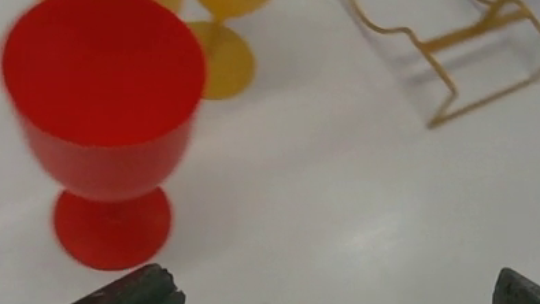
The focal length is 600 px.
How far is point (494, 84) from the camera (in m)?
0.574
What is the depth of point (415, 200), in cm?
48.5
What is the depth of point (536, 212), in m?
0.527
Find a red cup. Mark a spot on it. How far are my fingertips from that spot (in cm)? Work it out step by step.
Where the fingertips would meet: at (331, 275), depth ≈ 14.9 cm
Red cup: at (102, 59), depth ≈ 25.3 cm
Forward = object depth − fingertip depth = 25.3 − 14.9 = 10.4 cm
Right of the fingertips ≈ -10.1 cm
Down from the fingertips ≈ -8.0 cm
Total distance = √(forward² + right² + down²) = √(10.4² + (-10.1)² + (-8.0)²) = 16.6 cm
